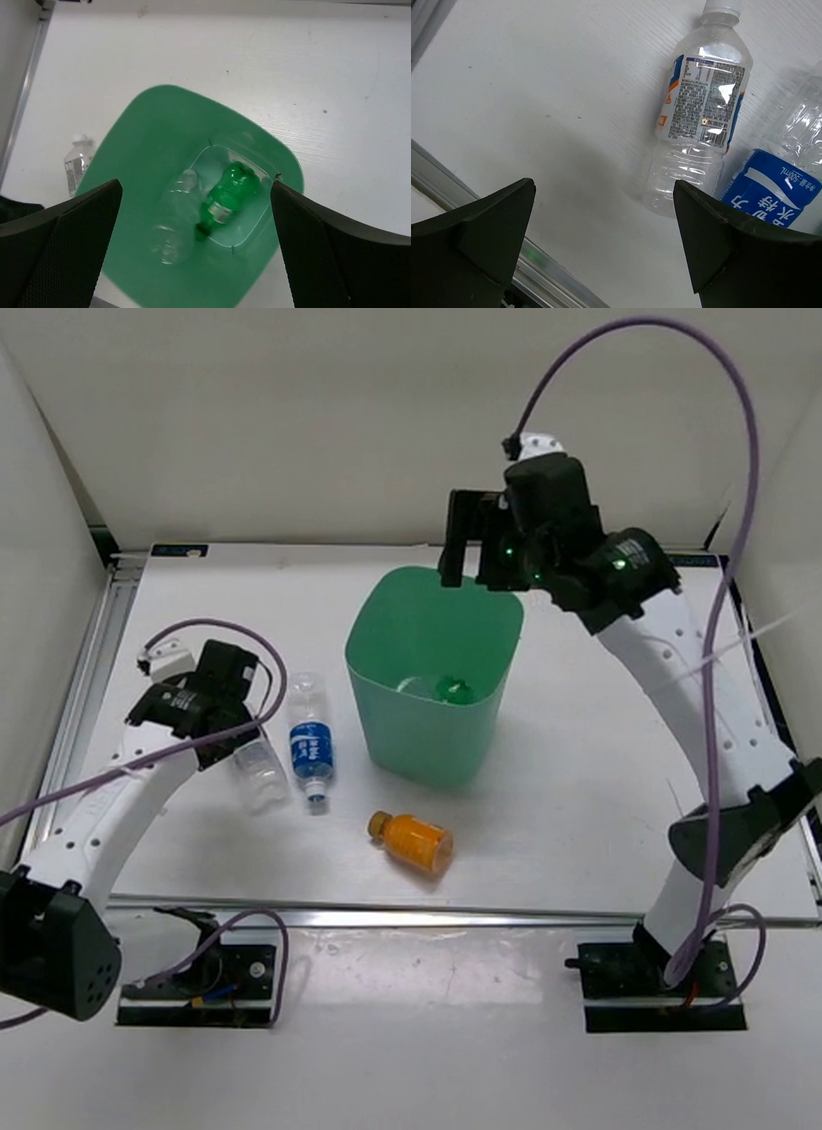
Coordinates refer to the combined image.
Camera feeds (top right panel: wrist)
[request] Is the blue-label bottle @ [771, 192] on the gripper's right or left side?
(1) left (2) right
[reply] (2)
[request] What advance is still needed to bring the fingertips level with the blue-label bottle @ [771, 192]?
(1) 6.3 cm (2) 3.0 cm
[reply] (2)
